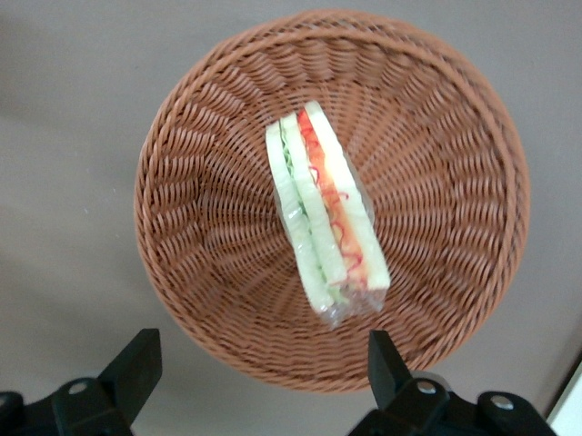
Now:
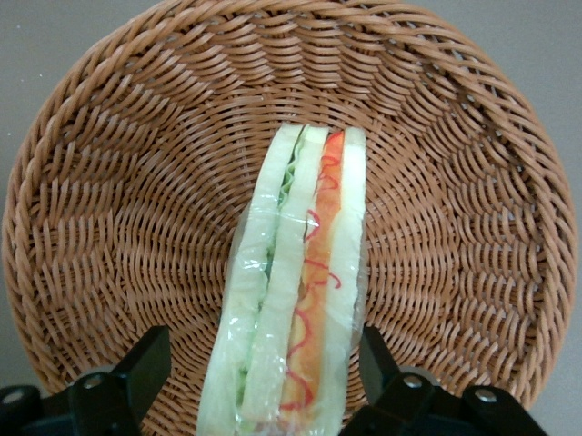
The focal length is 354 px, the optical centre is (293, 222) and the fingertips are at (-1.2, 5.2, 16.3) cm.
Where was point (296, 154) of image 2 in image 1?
[285, 140]
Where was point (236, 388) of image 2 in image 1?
[320, 276]
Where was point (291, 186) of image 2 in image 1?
[292, 160]
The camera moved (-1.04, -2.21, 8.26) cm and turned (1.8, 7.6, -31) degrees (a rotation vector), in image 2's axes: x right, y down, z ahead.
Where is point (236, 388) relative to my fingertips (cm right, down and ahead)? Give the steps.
Same point in image 1: (320, 276)
Lens distortion: small
Corrected for the turn = (320, 276) rotated by (-1.8, -7.6, 31) degrees = (240, 281)
Parallax in y = 281 - 388 = -107 px
Pixels from centre = 281 - 222 = 59 px
Depth = (focal length * move down - pixels from centre * move ahead) / parallax = (354 * (-2.21) - 59 * 8.26) / (-107) = (-782.34 - 487.34) / (-107) = -1269.68 / (-107) = 11.9 cm
Right of the camera = (x - centre x) * depth / focal length = (236 - 293) * 11.9 / 354 = -1.9 cm
Down from the camera = (y - centre y) * depth / focal length = (388 - 222) * 11.9 / 354 = 5.6 cm
From the fingertips = (right, down, depth) - fingertips = (-1.9, 5.6, 11.9) - (-1.2, 5.2, 16.3) = (-0.7, 0.4, -4.4) cm
Between the fingers? maybe
